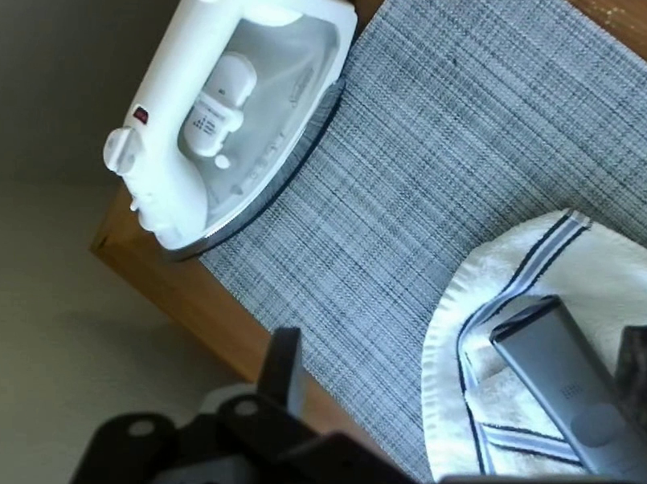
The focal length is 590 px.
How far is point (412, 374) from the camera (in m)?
0.462
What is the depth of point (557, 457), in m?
0.402
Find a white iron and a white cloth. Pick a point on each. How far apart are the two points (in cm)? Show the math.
White iron: at (246, 66), depth ≈ 41.8 cm
White cloth: at (560, 254), depth ≈ 39.8 cm
Difference across the image ≈ 25.4 cm
Depth difference = 41.8 - 39.8 = 2.0 cm
Straight-line distance = √(difference across the image² + depth difference²) = √(25.4² + 2.0²) = 25.5 cm
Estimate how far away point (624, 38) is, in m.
0.385
